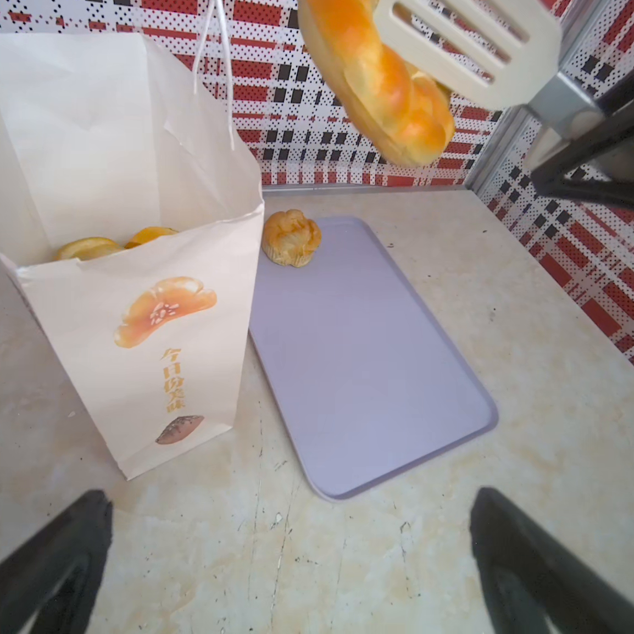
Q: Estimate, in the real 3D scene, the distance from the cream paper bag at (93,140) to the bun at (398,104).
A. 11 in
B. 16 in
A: A.
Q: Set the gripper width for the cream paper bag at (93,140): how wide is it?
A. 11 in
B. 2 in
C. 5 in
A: C.
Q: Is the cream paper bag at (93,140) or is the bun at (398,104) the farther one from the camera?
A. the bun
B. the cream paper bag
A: B.
